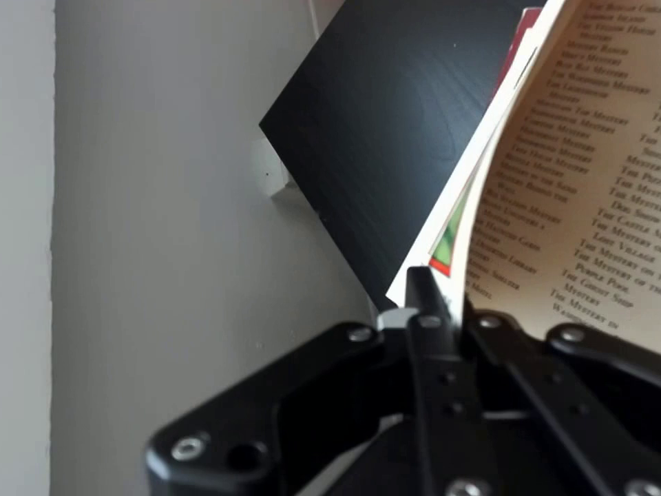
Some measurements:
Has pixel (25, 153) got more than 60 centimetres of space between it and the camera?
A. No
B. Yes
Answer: A.
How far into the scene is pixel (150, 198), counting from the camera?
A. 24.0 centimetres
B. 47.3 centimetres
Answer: B.
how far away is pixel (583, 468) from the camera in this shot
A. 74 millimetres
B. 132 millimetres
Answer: A.
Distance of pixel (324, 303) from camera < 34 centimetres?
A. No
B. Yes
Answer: A.
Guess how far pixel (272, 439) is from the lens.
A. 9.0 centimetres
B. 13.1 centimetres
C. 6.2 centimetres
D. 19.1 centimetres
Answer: A.
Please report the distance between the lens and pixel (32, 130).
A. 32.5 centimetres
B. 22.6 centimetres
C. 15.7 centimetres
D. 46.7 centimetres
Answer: A.
